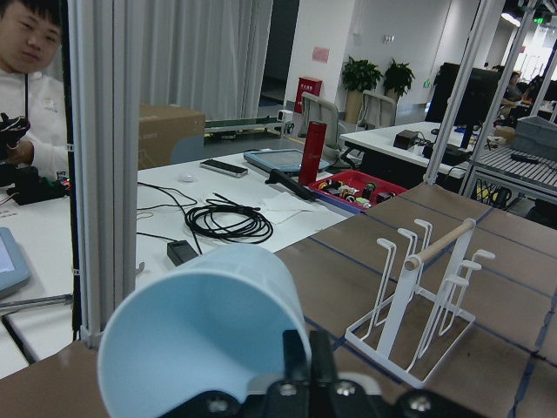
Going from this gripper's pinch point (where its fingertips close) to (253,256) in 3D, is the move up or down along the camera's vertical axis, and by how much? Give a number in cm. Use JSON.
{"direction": "up", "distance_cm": 3.6}

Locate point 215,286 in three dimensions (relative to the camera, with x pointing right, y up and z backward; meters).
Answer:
(-0.034, -0.040, -0.213)

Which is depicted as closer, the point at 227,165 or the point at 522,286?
the point at 522,286

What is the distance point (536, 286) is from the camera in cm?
88.3

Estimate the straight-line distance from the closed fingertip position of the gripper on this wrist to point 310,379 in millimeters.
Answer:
33

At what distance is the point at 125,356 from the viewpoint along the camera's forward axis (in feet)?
0.533

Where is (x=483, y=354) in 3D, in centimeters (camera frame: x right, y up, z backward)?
(32.7, -23.2, -65.0)

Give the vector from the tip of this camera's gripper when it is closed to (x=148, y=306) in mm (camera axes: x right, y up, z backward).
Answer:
(-69, 16, -13)

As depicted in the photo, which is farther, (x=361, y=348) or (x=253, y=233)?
(x=253, y=233)

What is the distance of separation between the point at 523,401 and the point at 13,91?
149.9cm

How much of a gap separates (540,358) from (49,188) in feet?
3.766

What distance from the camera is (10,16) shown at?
1136 millimetres

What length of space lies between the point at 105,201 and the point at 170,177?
0.880 meters

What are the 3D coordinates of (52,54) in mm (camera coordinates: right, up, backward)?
(-712, 488, -1256)

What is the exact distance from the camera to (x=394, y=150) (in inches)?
83.03

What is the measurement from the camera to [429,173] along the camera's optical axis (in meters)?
1.394

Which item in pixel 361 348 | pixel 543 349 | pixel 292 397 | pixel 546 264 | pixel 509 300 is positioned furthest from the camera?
pixel 546 264

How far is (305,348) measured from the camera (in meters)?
0.140

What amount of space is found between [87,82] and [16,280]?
466 millimetres

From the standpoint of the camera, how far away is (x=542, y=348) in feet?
2.249

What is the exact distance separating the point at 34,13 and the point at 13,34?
8.7 cm

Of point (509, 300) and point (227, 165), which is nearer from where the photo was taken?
point (509, 300)

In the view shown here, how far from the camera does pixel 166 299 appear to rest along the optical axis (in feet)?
0.610

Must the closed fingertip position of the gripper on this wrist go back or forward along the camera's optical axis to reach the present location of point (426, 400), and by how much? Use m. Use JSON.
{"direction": "back", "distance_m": 0.056}

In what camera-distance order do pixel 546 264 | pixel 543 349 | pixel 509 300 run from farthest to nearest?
1. pixel 546 264
2. pixel 509 300
3. pixel 543 349

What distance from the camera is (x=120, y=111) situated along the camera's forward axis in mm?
428

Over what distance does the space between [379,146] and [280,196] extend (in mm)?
1028
